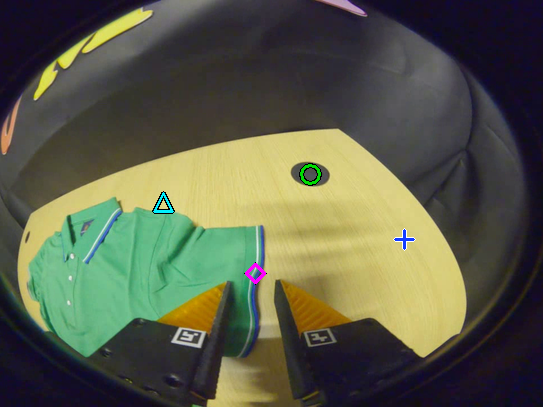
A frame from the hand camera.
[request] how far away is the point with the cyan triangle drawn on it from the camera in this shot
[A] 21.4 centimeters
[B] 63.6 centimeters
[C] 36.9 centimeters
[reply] A
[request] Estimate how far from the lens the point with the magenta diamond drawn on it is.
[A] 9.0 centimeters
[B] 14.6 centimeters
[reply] B
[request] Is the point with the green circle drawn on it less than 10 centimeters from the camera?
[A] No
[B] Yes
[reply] A
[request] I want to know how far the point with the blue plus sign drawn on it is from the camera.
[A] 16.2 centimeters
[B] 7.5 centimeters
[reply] A
